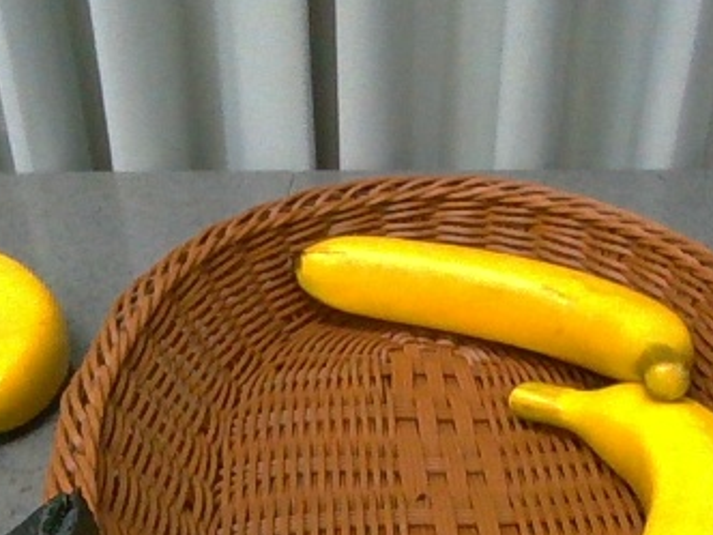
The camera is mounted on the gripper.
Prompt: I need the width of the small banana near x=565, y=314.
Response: 1.5 in

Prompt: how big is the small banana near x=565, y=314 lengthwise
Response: 6.9 in

